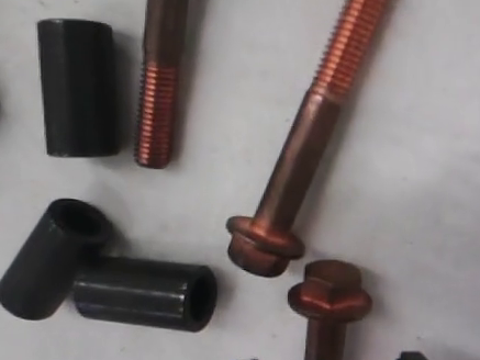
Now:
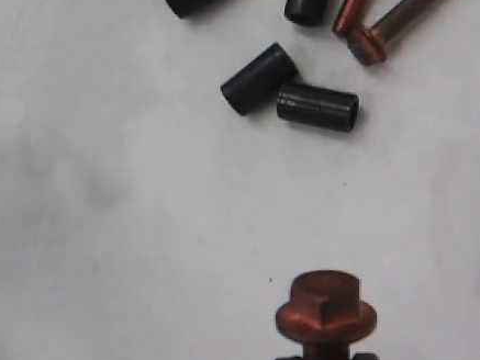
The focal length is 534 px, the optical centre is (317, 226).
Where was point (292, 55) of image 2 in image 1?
[99, 203]
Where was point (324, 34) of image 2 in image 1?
[132, 165]
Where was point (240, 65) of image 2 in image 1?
[30, 227]
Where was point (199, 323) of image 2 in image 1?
out of view
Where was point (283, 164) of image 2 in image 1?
out of view
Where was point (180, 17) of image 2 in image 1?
out of view
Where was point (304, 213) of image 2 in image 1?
out of view
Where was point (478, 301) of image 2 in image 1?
out of view
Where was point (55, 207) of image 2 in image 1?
out of view
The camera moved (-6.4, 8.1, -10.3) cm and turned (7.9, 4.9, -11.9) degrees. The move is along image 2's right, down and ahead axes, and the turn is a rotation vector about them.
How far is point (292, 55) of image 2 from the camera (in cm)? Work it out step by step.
Same point in image 1: (99, 203)
Lens distortion: small
Corrected for the turn = (99, 203) rotated by (-7.9, -4.9, 11.9) degrees = (47, 226)
Shift in x = 47 − 292 = -245 px
Pixels from centre = 47 − 317 = -270 px
Depth = (focal length × move right − pixels from centre × move ahead) / shift = (534 × (-6.4) − (-270) × (-10.3)) / (-245) = (-3417.6 − 2781) / (-245) = -6198.6 / (-245) = 25.3 cm
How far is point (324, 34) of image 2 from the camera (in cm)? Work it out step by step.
Same point in image 1: (132, 165)
Lens distortion: small
Corrected for the turn = (132, 165) rotated by (-7.9, -4.9, 11.9) degrees = (91, 195)
Shift in x = 91 − 324 = -233 px
Pixels from centre = 91 − 317 = -226 px
Depth = (focal length × move right − pixels from centre × move ahead) / shift = (534 × (-6.4) − (-226) × (-10.3)) / (-233) = (-3417.6 − 2327.8) / (-233) = -5745.4 / (-233) = 24.7 cm
